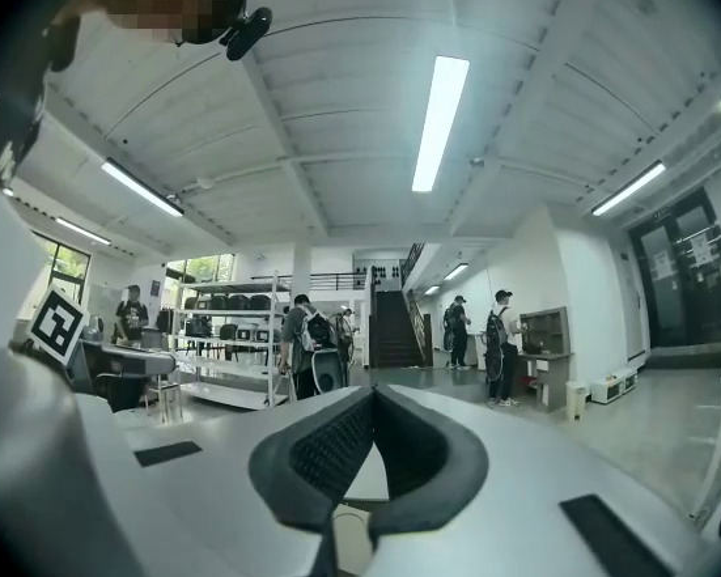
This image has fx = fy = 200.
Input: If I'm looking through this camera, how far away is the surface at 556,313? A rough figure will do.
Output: That's 188 cm.
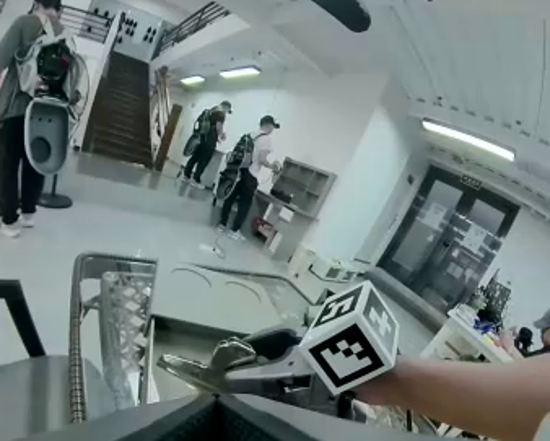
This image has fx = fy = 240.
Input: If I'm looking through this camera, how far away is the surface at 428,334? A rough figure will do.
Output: That's 359 cm.
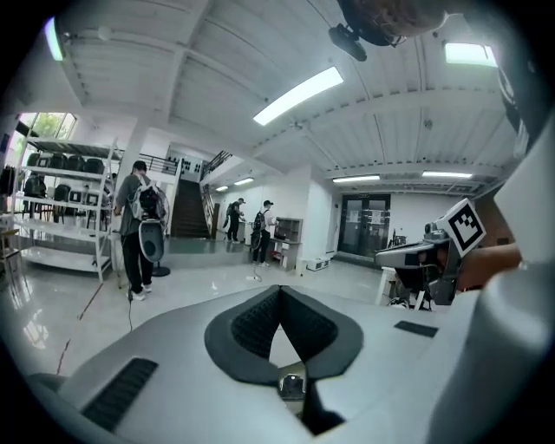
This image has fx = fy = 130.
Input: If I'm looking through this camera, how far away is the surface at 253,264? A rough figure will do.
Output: That's 312 cm.
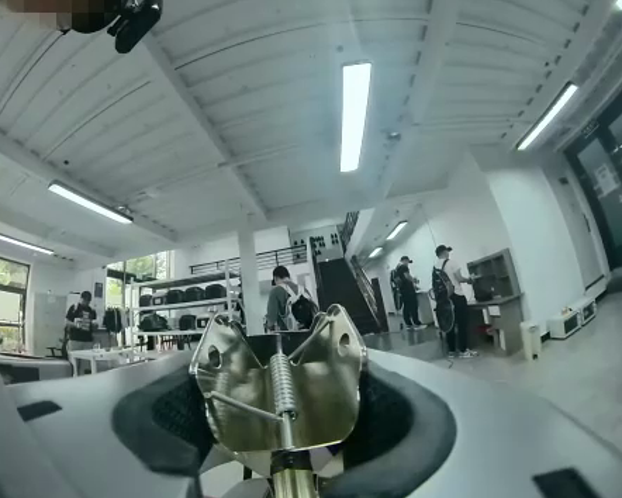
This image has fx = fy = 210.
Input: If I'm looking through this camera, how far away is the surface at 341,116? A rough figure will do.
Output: That's 147 cm.
